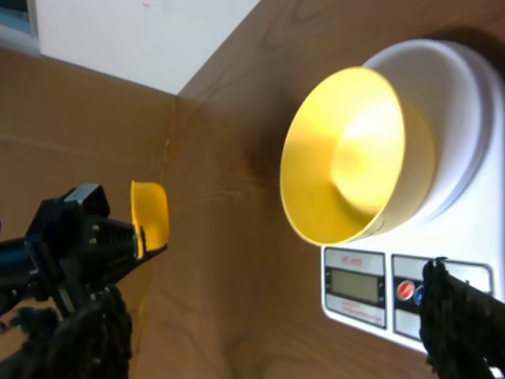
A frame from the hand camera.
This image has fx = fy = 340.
### In the left-right direction, how far is the bowl at [350, 158] from the fingers?
1. right by 7 cm
2. left by 7 cm
1

### In this image, how far are the gripper's fingertips from the scale at [481, 116]?
1. 10 cm
2. 17 cm
3. 6 cm
2

### would 10 cm of forward travel leave the gripper short of the bowl at [350, 158]
1. Yes
2. No
1

